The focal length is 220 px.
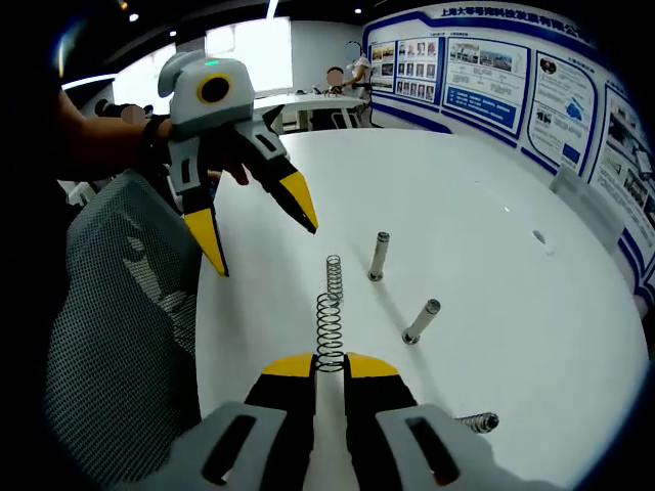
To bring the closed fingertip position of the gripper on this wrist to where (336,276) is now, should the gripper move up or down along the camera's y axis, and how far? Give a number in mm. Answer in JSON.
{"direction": "up", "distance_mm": 35}

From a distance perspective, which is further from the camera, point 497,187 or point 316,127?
point 316,127

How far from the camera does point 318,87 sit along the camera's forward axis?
273.3 centimetres

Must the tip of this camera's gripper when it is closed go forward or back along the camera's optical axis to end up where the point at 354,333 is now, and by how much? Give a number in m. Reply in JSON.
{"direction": "forward", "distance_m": 0.061}

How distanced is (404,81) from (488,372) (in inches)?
149.32

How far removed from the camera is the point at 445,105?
6.531ft

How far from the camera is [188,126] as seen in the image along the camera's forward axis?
0.126m

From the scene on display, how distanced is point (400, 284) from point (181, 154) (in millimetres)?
248

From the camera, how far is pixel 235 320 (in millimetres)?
193

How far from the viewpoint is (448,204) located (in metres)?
0.346

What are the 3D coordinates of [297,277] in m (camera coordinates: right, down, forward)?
(-0.037, 0.028, 0.233)

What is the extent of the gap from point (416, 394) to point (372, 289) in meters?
0.116

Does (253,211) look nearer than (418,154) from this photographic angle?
Yes

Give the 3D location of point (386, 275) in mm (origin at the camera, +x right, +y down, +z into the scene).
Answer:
(61, 26, 234)

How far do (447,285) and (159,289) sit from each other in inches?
13.27

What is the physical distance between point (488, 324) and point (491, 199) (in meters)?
0.332

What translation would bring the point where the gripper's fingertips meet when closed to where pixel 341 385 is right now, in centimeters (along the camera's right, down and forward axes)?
(0.4, 4.7, 2.8)

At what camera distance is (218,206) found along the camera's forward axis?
344mm

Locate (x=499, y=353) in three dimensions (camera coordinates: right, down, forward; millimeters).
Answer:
(177, 106, 156)

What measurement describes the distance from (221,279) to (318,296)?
0.389 feet

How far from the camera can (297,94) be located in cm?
269.3

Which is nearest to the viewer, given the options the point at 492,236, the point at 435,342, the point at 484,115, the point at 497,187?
the point at 435,342

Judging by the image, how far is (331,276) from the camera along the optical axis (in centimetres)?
23.3

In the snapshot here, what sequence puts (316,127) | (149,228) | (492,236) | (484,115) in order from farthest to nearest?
(316,127)
(484,115)
(492,236)
(149,228)

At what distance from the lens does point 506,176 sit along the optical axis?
50.7 cm

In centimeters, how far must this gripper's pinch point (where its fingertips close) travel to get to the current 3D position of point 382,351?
6.8
